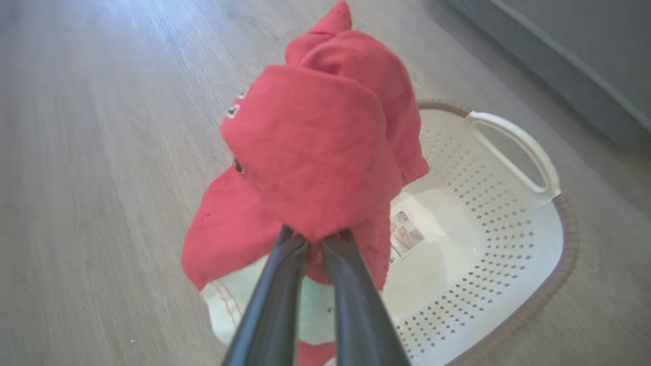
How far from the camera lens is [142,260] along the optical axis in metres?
0.47

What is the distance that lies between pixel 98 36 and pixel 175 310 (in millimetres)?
825

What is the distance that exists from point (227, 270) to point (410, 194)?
1.098ft

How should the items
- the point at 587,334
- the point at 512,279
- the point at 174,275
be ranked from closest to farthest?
the point at 512,279, the point at 587,334, the point at 174,275

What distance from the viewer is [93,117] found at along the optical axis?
2.020 feet

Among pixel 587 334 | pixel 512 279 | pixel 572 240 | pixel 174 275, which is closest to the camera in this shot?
pixel 572 240

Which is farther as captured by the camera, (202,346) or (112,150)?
(112,150)

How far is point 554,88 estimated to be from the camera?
349mm

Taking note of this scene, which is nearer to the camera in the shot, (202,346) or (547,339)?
(547,339)

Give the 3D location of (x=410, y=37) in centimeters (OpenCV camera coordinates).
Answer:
(17.4, -27.6, 49.2)

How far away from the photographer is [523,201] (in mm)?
258

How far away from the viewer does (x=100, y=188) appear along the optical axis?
54.4cm

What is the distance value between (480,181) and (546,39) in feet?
0.66

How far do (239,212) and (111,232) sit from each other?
0.57m

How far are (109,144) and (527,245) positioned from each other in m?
0.80

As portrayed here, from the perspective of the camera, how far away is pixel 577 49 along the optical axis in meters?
0.28

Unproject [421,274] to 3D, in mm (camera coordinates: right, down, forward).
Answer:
(140, 140, 354)

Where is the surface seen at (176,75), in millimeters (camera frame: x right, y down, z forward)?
(-353, -240, 593)

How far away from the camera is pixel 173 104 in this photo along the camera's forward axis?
0.57 meters

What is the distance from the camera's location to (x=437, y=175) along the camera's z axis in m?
0.38

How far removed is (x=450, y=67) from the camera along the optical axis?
1.493 feet

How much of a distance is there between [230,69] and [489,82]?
0.52m

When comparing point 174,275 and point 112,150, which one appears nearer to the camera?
point 174,275
